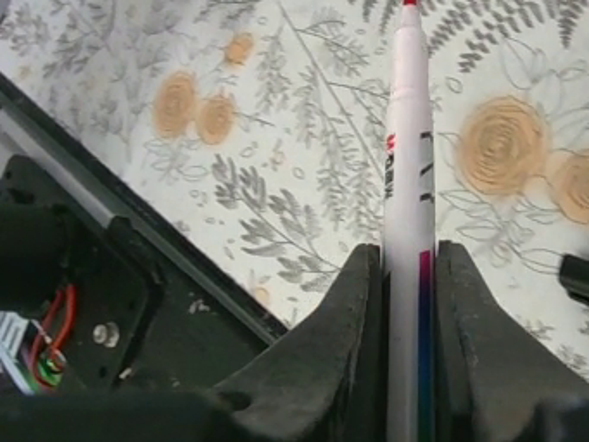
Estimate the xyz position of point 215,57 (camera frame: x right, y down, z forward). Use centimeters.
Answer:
(-4.2, -8.9, 41.3)

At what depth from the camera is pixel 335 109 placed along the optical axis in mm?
343

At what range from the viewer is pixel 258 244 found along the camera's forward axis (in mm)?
365

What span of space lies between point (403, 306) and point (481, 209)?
0.166 m

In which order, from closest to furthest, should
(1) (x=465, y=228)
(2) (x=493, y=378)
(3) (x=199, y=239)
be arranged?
(2) (x=493, y=378) < (1) (x=465, y=228) < (3) (x=199, y=239)

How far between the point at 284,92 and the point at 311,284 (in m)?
0.097

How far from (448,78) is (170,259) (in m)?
0.185

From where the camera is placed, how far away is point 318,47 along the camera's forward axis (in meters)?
0.358

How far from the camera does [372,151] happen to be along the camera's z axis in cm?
32.3

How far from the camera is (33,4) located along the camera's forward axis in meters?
0.581

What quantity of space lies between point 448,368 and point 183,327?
1.022 feet

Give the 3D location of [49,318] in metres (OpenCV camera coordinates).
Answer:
(-0.138, 0.055, 0.459)

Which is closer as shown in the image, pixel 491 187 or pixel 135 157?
pixel 491 187

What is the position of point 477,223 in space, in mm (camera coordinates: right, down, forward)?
(70, 1, 280)

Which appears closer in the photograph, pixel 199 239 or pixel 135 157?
pixel 199 239

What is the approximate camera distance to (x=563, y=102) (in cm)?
26.1

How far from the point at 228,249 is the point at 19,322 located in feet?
0.656

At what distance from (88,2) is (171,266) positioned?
21.8 centimetres

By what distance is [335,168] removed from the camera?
337mm

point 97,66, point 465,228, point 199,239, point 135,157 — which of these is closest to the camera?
point 465,228

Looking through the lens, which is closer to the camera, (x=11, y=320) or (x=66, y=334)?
(x=66, y=334)

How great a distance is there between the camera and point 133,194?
0.450 m

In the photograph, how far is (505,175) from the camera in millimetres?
275
